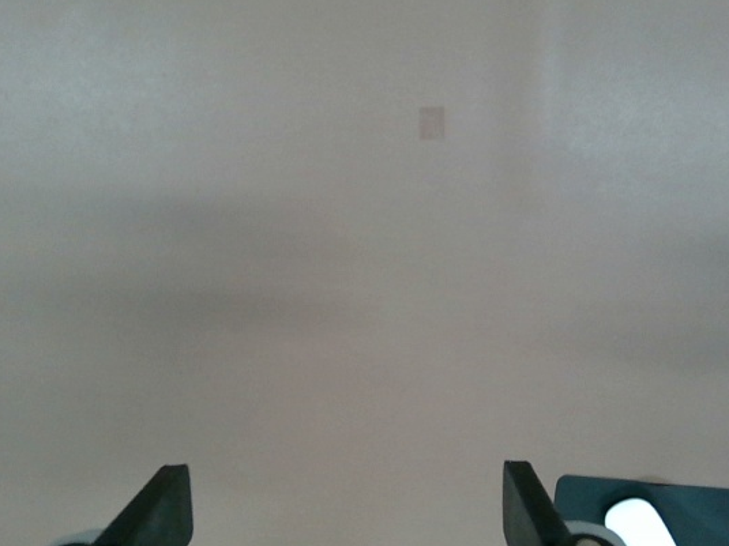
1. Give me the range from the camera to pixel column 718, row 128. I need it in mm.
472 millimeters
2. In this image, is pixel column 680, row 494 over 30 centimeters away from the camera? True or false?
True
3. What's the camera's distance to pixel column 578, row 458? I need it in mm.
557 millimeters
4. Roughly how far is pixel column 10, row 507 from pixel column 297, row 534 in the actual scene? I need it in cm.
33.8 centimeters
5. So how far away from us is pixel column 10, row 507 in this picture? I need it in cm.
62.5 centimeters
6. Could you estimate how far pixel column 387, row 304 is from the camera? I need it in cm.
53.5 centimeters
